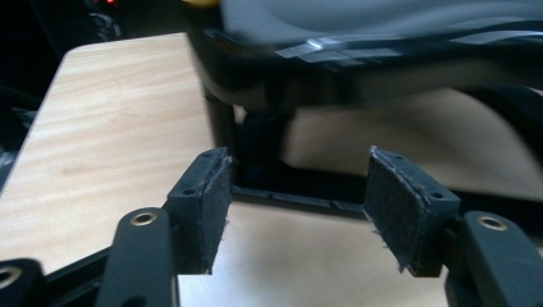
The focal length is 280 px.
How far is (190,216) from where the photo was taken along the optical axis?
2.77 inches

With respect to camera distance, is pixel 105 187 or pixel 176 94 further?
pixel 176 94

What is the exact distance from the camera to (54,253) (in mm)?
163

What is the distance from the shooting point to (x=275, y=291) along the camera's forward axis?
0.484 ft

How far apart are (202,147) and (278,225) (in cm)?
9.4

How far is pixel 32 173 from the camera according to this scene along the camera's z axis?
20.8 centimetres

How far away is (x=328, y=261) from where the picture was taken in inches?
6.26

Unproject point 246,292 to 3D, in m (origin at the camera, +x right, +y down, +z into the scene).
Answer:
(-0.014, 0.074, 0.147)

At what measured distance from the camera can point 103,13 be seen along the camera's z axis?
1388 mm

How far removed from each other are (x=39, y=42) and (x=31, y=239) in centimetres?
133.1

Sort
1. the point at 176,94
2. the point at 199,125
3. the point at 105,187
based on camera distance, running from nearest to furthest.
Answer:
the point at 105,187, the point at 199,125, the point at 176,94

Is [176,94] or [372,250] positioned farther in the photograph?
[176,94]

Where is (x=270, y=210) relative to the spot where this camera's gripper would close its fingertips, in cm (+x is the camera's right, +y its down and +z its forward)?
(-1.0, 3.0, 7.0)

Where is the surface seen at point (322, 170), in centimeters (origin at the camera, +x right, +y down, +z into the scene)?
(3.7, 1.2, 20.8)

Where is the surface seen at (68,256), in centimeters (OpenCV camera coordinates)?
(-11.9, 6.0, 16.2)

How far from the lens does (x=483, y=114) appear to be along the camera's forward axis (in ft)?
0.839

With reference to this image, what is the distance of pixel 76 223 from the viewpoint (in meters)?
0.177

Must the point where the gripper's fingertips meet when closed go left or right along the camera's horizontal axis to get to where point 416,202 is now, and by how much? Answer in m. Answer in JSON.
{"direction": "right", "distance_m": 0.028}

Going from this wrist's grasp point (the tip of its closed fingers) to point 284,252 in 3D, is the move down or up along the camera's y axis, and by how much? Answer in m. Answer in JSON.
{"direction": "down", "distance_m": 0.050}

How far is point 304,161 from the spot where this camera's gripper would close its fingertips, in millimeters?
103

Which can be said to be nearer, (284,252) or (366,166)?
(284,252)

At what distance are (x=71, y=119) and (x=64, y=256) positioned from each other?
0.478 feet

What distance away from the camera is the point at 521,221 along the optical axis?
173 mm

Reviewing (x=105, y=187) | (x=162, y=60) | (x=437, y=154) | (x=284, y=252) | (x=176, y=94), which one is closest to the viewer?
(x=284, y=252)

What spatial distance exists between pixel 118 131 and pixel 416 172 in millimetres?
240

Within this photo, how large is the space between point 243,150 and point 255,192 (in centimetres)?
4.5

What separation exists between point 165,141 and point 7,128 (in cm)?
115.6
